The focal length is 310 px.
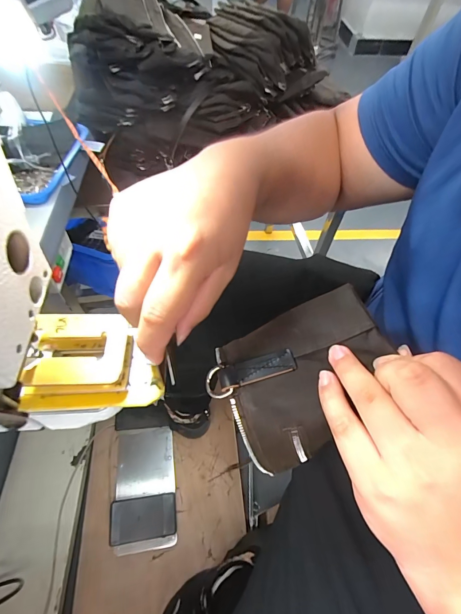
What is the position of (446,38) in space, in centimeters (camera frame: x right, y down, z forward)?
(16.8, -20.9, 24.1)

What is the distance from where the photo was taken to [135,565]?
2.419ft

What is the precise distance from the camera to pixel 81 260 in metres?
0.79

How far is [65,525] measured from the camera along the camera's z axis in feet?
2.60

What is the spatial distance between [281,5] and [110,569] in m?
3.06

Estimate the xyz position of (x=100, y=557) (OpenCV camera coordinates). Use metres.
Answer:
(-0.300, 0.581, 0.736)

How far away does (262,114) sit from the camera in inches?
26.29

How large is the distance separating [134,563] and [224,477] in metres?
0.27

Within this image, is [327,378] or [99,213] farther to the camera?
[99,213]

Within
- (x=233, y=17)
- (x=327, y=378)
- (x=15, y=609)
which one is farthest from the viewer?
(x=15, y=609)

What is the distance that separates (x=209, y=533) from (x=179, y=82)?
3.304 ft

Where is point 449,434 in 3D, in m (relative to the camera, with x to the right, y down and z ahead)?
(0.107, 0.062, 0.154)

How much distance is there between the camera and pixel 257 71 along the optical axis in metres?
0.63

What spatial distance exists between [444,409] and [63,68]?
2.934ft

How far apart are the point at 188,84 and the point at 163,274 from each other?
610 mm

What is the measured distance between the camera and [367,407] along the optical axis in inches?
6.92

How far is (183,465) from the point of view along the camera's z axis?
2.779 ft

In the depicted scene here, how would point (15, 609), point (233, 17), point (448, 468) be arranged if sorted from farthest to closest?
point (15, 609) → point (233, 17) → point (448, 468)

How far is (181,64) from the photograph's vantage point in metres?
0.55

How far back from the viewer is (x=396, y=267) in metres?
0.30

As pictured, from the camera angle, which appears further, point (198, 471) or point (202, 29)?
point (198, 471)

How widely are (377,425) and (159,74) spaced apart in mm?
678

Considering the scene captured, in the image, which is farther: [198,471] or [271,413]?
[198,471]
